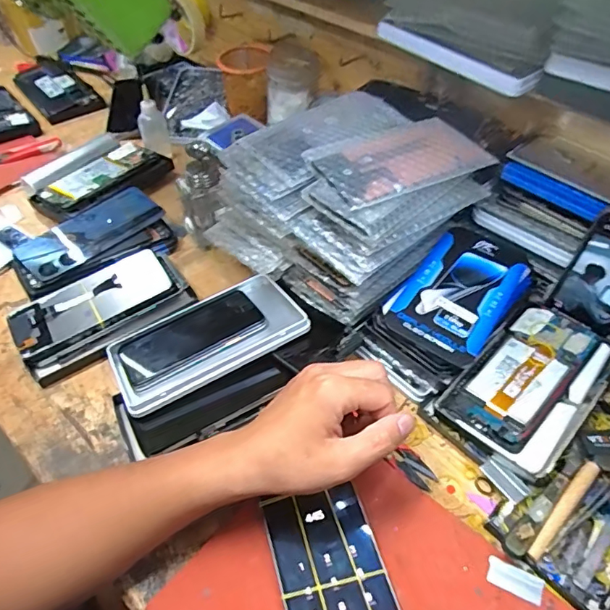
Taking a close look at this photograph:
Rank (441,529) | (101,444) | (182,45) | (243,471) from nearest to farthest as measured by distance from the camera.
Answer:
(243,471)
(441,529)
(101,444)
(182,45)

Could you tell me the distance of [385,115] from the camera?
0.527 m

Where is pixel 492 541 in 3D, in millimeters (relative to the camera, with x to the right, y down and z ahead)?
(147, 186, 381)

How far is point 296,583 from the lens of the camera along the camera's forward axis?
35.0cm

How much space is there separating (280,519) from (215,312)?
0.697 feet

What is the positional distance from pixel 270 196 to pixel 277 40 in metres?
0.347

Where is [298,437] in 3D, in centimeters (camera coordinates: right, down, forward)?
(-0.5, 9.0, 33.0)

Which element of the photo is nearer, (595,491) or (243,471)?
(243,471)

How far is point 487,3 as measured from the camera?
424 mm

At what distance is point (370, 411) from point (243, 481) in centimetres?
10.1

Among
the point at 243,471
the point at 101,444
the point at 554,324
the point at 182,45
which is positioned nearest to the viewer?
the point at 243,471

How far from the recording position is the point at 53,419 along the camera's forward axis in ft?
1.446

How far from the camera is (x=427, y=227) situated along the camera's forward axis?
18.38 inches

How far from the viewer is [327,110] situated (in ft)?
1.708

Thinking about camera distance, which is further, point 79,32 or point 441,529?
point 79,32

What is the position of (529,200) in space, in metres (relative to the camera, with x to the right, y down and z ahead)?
(0.235, -0.109, 0.507)

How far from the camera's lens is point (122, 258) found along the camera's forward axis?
53.2cm

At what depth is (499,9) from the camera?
0.421m

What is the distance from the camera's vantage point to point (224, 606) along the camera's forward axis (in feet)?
1.132

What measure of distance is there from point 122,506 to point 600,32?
49.1cm

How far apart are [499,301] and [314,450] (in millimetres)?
253

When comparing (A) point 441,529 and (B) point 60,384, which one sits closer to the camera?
(A) point 441,529

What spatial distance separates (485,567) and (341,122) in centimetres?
42.8
